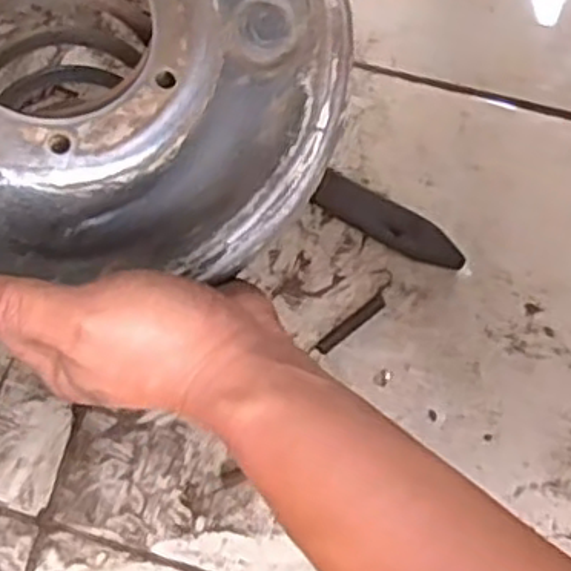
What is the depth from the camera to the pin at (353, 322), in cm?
65.5
